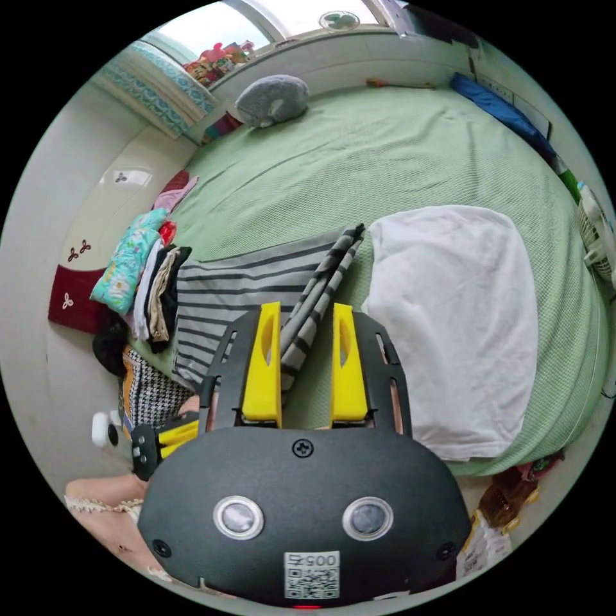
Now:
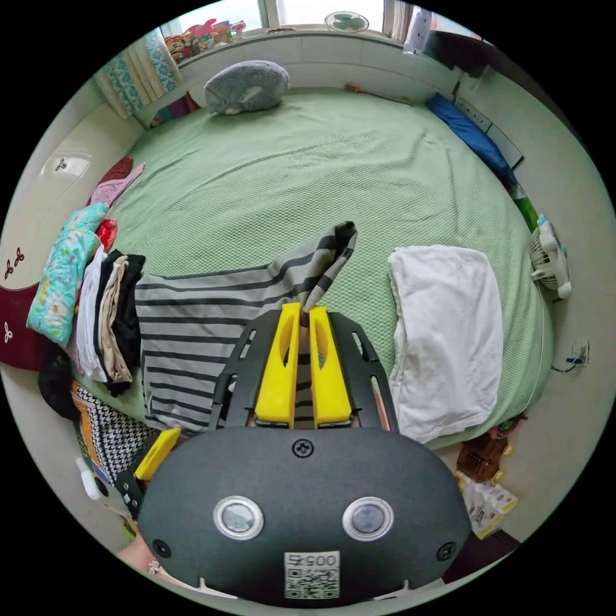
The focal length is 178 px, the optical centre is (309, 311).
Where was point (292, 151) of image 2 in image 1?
[307, 151]
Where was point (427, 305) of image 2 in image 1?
[401, 268]
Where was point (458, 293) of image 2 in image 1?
[453, 256]
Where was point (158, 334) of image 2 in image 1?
[188, 302]
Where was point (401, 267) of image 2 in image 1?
[379, 234]
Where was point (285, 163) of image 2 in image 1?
[299, 162]
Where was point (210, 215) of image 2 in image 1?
[238, 213]
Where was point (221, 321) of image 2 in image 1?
[230, 292]
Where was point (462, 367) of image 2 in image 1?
[462, 362]
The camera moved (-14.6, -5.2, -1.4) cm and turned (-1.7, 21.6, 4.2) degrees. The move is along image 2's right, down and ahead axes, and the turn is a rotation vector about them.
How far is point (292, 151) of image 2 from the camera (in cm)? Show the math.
Match in image 1: (307, 151)
Lens distortion: too large to triangulate
Depth by eye: about 38.2 cm
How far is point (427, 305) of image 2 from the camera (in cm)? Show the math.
Match in image 1: (401, 268)
Lens distortion: too large to triangulate
Depth by eye: about 22.8 cm
